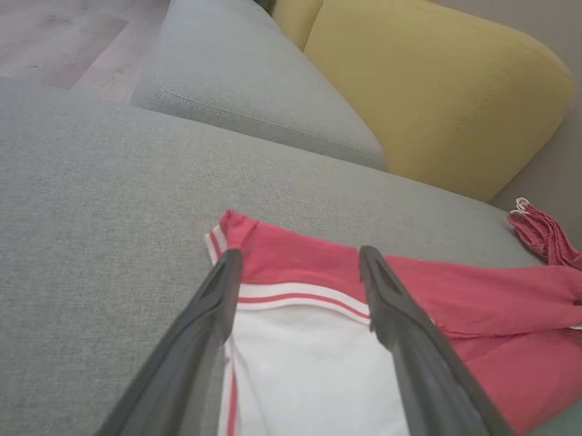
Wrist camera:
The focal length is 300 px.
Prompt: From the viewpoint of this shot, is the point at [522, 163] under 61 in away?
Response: Yes.

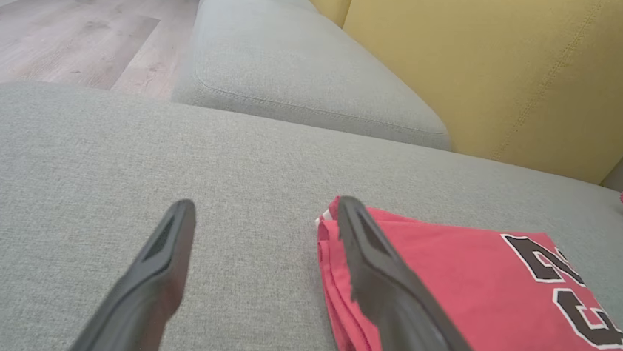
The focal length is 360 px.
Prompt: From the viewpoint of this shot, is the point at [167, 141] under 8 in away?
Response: No.

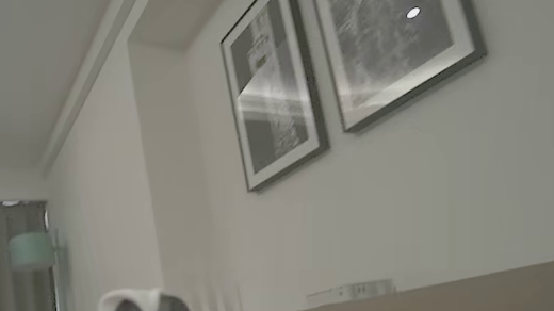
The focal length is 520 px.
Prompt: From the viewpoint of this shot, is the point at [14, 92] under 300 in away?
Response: Yes.

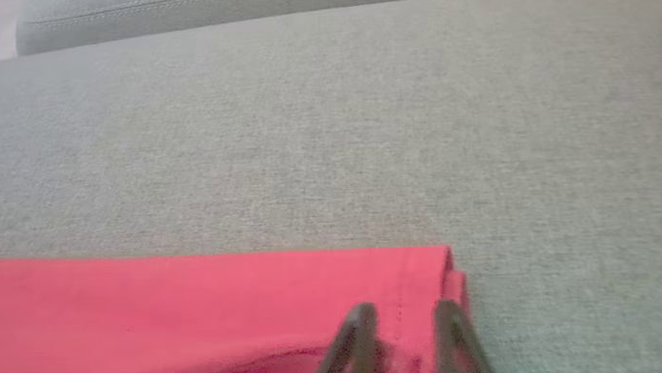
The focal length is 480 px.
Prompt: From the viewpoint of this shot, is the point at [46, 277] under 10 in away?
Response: Yes.

